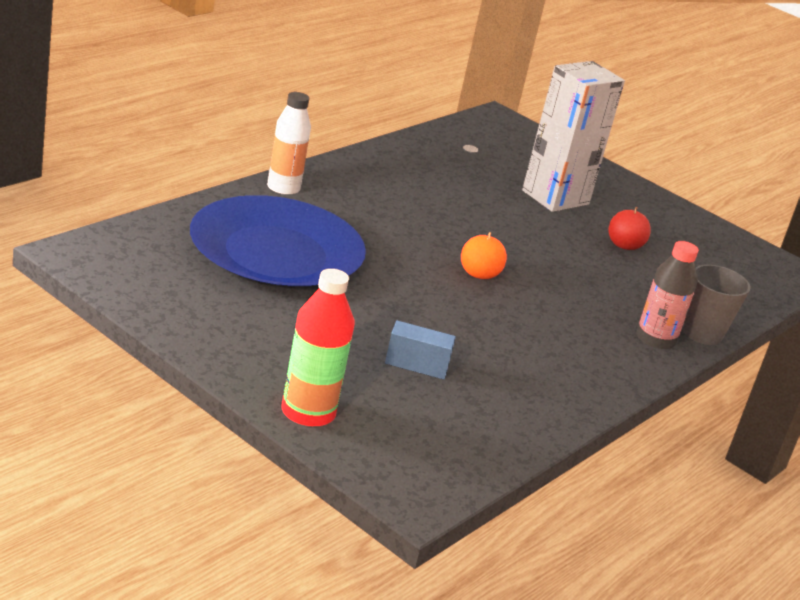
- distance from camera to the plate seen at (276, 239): 1.90 m
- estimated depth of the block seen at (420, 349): 1.69 m
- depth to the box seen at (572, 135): 2.07 m
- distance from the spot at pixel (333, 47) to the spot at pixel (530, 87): 0.69 m
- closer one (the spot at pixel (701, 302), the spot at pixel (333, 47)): the spot at pixel (701, 302)
